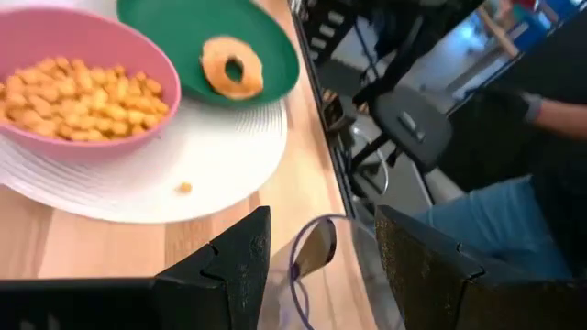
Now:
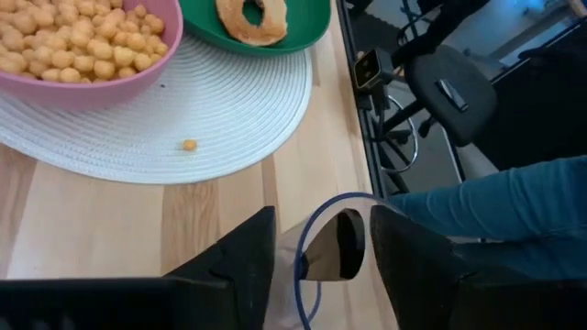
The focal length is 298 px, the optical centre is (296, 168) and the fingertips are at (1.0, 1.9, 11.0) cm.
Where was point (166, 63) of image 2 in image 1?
[169, 121]
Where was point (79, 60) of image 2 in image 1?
[100, 122]
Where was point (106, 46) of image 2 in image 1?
[122, 110]
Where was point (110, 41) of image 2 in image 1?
[122, 105]
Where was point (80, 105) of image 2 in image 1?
[97, 160]
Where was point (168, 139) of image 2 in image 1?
[167, 184]
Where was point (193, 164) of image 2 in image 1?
[189, 204]
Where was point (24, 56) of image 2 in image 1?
[55, 122]
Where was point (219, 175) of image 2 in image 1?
[212, 212]
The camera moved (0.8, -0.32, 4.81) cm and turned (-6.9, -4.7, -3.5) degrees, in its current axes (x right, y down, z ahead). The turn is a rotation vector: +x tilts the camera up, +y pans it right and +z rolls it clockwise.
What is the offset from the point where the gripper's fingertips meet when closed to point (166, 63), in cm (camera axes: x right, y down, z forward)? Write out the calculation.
Match in image 1: (169, 121)
Lens distortion: small
Corrected for the turn = (169, 121) rotated by (6.9, 4.7, 3.5) degrees = (198, 78)
Disparity in x = 198 - 166 = 32 px
Pixels from centre = 198 - 296 = -98 px
Depth = (focal length * move right - pixels from centre * move ahead) / disparity = (298 * 0.8 - (-98) * 4.81) / 32 = (238.4 - (-471.38)) / 32 = 709.78 / 32 = 22.2 cm
Right of the camera = (x - centre x) * depth / focal length = (166 - 296) * 22.2 / 298 = -9.7 cm
Down from the camera = (y - centre y) * depth / focal length = (63 - 168) * 22.2 / 298 = -7.8 cm
Offset = (right, down, depth) - fingertips = (-9.7, -7.8, 22.2) - (1.0, 1.9, 11.0) = (-10.7, -9.7, 11.2) cm
Between the fingers? no
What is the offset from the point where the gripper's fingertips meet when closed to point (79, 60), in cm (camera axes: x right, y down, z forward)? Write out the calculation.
Match in image 1: (100, 122)
Lens distortion: small
Corrected for the turn = (100, 122) rotated by (6.9, 4.7, 3.5) degrees = (133, 77)
Disparity in x = 133 - 79 = 54 px
Pixels from centre = 133 - 296 = -163 px
Depth = (focal length * move right - pixels from centre * move ahead) / disparity = (298 * 0.8 - (-163) * 4.81) / 54 = (238.4 - (-784.03)) / 54 = 1022.43 / 54 = 18.9 cm
Right of the camera ≈ -14.0 cm
Down from the camera ≈ -7.0 cm
Offset = (right, down, depth) - fingertips = (-14.0, -7.0, 18.9) - (1.0, 1.9, 11.0) = (-15.0, -8.9, 7.9) cm
Between the fingers? no
